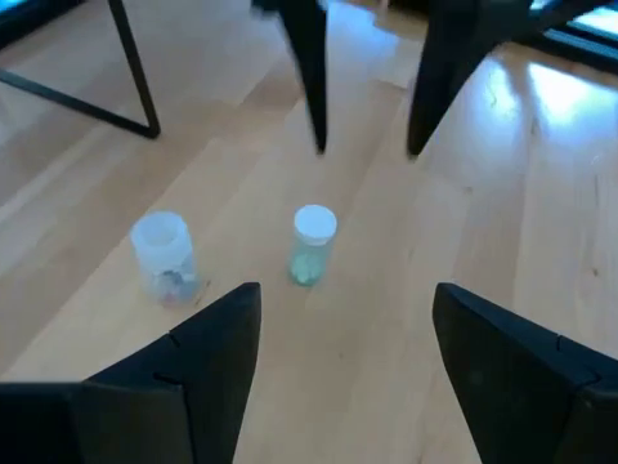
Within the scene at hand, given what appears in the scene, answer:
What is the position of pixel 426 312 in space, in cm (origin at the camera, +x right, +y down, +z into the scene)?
(8.4, 5.8, 29.7)

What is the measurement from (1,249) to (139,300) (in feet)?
0.35

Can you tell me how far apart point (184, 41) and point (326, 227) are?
32.8cm

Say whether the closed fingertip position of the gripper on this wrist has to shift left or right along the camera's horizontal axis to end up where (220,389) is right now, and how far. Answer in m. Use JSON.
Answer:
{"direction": "left", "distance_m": 0.027}

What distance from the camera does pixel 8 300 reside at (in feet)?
0.87

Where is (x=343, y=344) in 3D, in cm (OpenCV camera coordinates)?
(2.3, 7.5, 27.5)

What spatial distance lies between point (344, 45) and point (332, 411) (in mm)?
412

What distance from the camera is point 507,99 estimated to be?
472 mm

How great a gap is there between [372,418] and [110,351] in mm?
166

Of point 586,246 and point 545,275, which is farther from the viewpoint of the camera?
point 586,246

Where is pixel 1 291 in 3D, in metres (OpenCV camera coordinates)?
(-0.200, 0.039, 0.268)

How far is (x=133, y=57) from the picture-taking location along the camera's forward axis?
11.74 inches

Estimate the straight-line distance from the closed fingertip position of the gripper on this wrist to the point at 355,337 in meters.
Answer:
0.18

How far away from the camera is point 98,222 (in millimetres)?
309

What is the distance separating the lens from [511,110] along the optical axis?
460 millimetres

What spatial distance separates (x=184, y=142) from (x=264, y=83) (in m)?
0.12

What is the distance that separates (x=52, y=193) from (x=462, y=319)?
12.99 inches

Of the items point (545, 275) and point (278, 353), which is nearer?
point (278, 353)

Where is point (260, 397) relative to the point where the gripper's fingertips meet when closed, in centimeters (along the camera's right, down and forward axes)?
(-3.9, 7.9, 13.9)

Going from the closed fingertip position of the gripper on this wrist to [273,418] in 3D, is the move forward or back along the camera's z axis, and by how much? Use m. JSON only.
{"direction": "forward", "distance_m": 0.133}

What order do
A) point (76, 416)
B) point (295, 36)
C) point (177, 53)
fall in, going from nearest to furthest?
point (76, 416) → point (295, 36) → point (177, 53)

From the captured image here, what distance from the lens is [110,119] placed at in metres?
0.37

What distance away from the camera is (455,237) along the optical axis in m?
0.34

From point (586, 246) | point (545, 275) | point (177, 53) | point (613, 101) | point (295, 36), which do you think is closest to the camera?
point (295, 36)

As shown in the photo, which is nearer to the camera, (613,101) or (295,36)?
(295,36)

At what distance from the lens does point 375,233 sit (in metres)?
0.33

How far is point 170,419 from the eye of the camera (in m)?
0.06
